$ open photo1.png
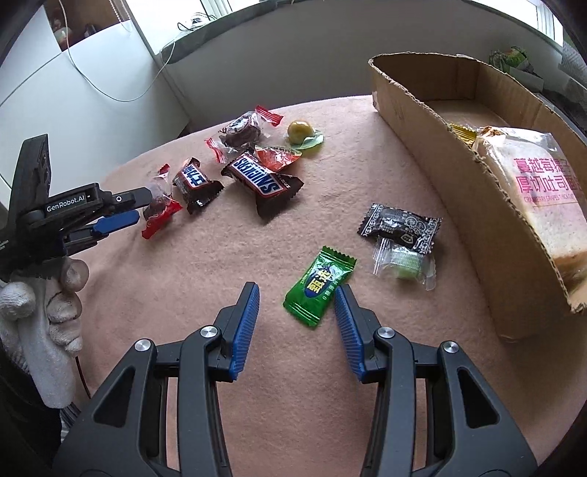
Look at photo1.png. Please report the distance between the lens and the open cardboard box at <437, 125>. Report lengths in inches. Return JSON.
{"answer_in": 3.8}
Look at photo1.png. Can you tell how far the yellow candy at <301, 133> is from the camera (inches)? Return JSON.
{"answer_in": 8.1}
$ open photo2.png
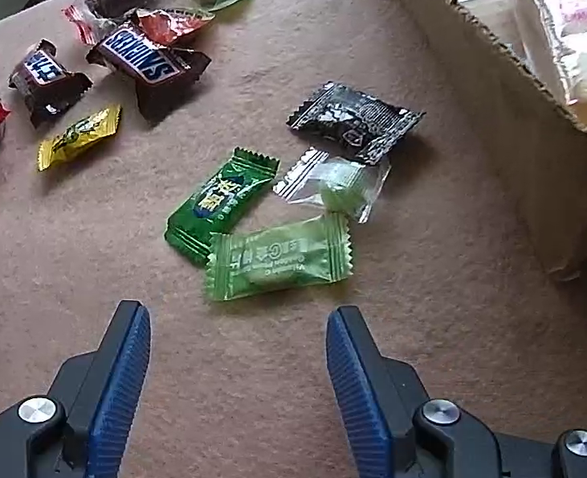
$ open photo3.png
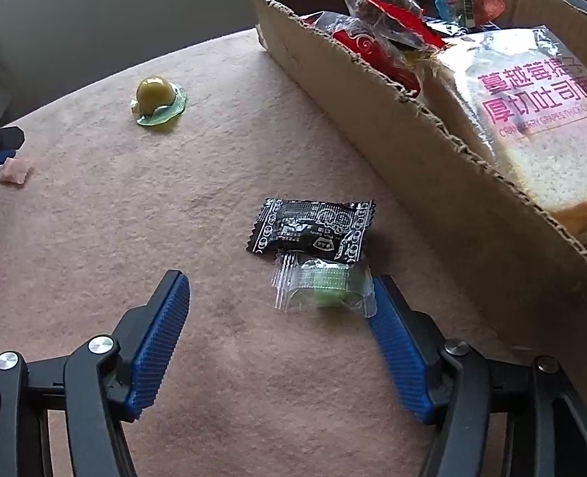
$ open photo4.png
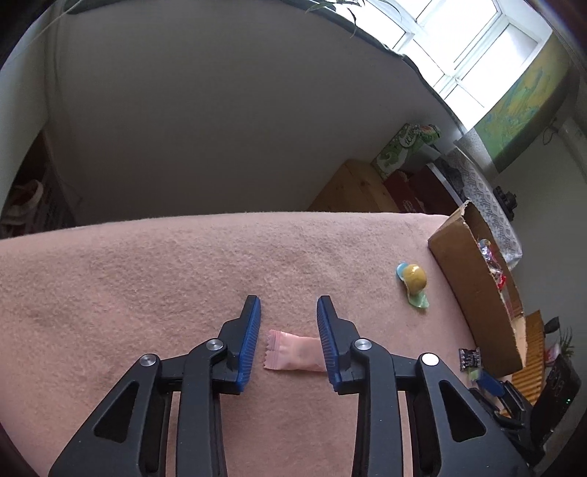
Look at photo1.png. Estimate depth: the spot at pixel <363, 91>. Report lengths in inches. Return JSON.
{"answer_in": 23.6}
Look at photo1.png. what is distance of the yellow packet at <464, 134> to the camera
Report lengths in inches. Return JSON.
{"answer_in": 4.8}
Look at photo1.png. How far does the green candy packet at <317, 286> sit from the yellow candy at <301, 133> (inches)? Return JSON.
{"answer_in": 5.9}
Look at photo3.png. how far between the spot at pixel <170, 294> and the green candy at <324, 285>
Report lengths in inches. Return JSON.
{"answer_in": 2.2}
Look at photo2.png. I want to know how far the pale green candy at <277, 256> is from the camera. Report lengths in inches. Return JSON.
{"answer_in": 6.2}
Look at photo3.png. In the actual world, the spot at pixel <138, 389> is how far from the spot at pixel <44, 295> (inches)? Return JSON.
{"answer_in": 4.8}
